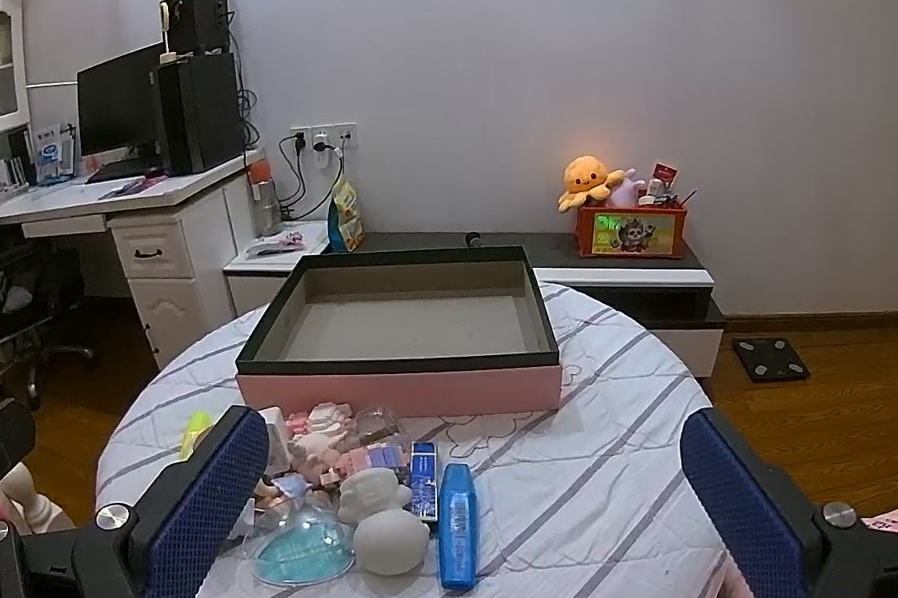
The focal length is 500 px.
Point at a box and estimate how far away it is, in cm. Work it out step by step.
Location: (651, 231)
Edge pixels: (630, 257), (631, 208)
Apparent size = sqrt((631 - 630)^2 + (257 - 208)^2) = 49 px
Actual size ≈ 14.9 cm
Depth = focal length * actual size / apparent size = 500 * 14.9 / 49 = 152.0 cm
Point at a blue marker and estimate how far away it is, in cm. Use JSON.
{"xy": [456, 501], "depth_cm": 30.8}
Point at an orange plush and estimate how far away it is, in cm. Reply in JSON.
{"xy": [590, 181], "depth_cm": 141.0}
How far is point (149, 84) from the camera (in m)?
1.393
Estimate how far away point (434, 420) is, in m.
0.411
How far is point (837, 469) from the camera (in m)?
1.049
